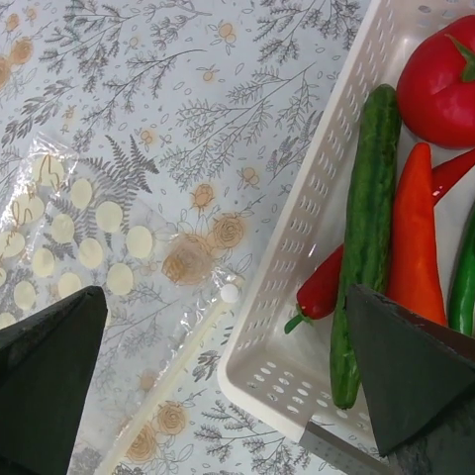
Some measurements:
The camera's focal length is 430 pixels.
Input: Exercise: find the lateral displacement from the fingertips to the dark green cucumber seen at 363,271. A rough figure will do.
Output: Right by 0.09 m
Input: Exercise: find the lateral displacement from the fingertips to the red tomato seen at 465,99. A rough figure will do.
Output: Right by 0.14 m
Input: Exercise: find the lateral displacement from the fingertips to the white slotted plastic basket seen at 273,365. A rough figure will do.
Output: Right by 0.03 m
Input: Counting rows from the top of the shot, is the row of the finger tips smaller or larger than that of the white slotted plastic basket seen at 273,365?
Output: Smaller
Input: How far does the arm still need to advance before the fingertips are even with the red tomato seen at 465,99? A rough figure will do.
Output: 0.14 m
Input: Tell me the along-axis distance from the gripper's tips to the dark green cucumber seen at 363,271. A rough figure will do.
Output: 0.08 m
